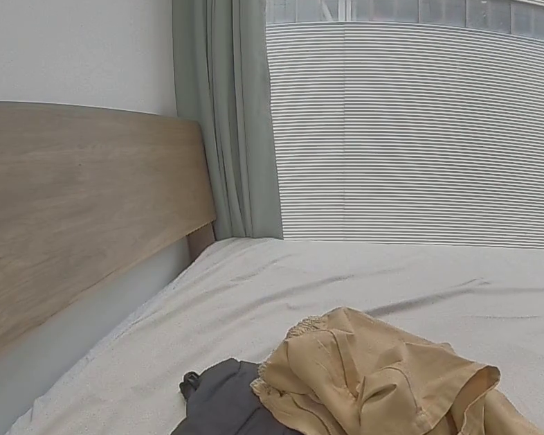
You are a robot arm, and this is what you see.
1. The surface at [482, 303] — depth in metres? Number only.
0.747
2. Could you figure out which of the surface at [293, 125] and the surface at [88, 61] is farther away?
surface at [293, 125]
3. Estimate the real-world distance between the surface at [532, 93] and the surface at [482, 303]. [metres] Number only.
1.121
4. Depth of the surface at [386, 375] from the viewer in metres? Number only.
0.366
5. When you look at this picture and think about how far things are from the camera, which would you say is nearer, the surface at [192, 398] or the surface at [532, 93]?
surface at [192, 398]
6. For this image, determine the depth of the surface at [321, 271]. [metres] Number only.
1.046
